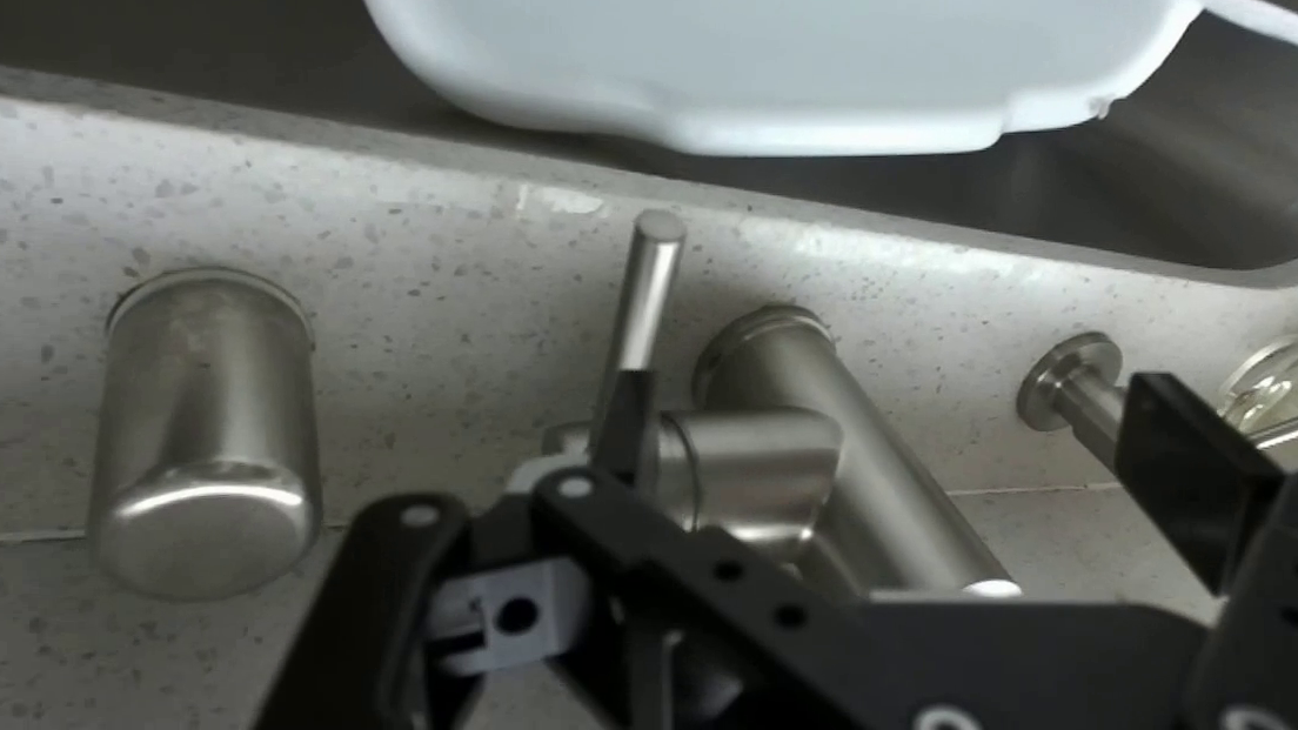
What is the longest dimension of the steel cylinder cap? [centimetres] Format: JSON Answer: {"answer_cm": 7.8}
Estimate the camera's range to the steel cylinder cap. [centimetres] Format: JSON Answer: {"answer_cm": 17.6}
